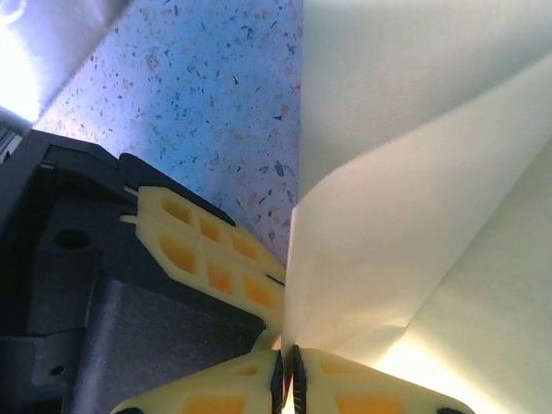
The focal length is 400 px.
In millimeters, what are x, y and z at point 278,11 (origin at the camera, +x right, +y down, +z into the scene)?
(1, -60, 123)

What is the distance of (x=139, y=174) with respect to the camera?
0.343 ft

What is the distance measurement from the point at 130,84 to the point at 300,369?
13.5 centimetres

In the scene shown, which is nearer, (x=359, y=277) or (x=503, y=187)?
(x=503, y=187)

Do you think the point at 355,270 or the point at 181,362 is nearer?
the point at 181,362

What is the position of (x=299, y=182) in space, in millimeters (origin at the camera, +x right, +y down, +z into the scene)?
(7, -7, 123)

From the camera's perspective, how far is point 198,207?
114 millimetres

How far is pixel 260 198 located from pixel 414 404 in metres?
0.082

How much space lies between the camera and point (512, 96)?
89mm

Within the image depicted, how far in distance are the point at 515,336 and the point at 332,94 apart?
7.9 centimetres

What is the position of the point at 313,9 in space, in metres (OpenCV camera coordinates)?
(0.011, -0.057, 0.116)

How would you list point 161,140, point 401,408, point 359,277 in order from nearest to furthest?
point 401,408 < point 359,277 < point 161,140

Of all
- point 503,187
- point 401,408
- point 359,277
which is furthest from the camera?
point 359,277

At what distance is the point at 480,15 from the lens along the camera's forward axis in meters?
0.091

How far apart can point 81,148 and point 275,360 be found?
0.219ft

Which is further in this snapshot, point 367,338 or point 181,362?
point 367,338

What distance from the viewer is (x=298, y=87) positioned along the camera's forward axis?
0.121 m

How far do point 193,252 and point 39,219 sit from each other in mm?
33

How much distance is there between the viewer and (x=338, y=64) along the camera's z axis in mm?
113

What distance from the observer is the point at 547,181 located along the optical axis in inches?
3.40

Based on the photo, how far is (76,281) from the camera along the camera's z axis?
0.233 ft

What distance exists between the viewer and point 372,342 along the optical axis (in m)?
0.110

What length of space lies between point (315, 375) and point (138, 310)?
0.035 metres
